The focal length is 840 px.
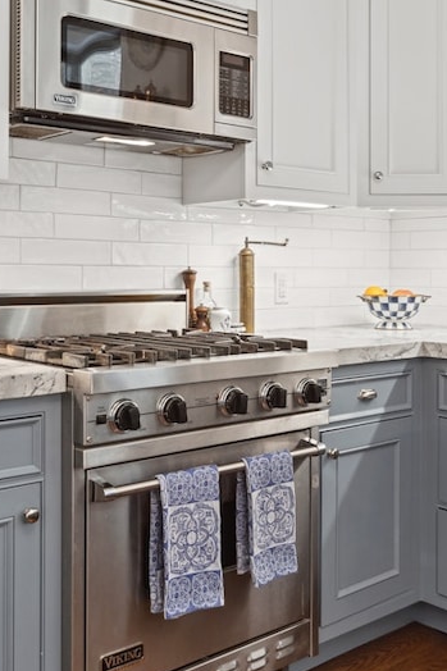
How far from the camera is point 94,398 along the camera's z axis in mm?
1917

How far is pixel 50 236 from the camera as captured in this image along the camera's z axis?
8.44ft

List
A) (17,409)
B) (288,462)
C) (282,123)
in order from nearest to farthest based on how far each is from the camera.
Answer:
(17,409)
(288,462)
(282,123)

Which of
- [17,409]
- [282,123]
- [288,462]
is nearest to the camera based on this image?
[17,409]

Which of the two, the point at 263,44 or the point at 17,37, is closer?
the point at 17,37

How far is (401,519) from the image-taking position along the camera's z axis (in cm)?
280

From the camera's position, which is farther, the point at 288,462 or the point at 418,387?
the point at 418,387

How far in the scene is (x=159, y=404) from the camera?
6.72 ft

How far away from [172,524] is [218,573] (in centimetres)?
19

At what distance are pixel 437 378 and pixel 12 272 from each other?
1.39 metres

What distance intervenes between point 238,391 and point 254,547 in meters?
0.40

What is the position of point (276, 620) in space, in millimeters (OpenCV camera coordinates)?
(146, 781, 2410)

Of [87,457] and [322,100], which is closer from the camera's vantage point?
[87,457]

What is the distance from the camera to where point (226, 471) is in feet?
7.17

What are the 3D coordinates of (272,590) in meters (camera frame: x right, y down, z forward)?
(0.13, 0.70, 2.39)

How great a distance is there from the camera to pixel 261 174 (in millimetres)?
2679

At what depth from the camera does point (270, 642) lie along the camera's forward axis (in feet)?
7.87

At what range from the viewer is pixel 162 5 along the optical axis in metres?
2.37

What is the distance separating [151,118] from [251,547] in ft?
3.92

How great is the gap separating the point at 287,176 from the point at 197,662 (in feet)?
4.85

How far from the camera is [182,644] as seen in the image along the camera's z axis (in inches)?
86.0

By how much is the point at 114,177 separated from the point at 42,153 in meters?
0.27

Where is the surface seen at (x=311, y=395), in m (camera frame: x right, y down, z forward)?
(0.25, 0.16, 2.39)
